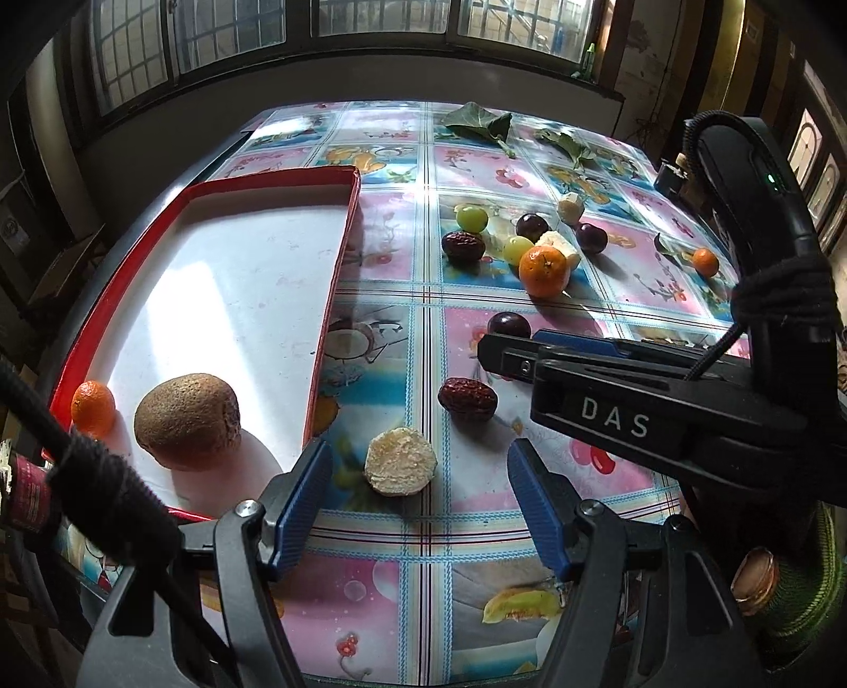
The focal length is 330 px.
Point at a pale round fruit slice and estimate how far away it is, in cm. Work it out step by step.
Location: (401, 459)
Edges: (364, 474), (433, 451)
Apparent span = sqrt((433 - 364)^2 + (474 - 451)^2) = 73 px
Physical span ≈ 3.1 cm
Distance = focal length * physical span / apparent span = 330 * 3.1 / 73 = 14.0 cm
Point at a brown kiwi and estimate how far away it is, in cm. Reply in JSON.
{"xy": [186, 419], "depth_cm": 11.1}
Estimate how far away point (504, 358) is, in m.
0.14
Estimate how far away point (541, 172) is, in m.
0.35
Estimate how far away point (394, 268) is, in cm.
22.7
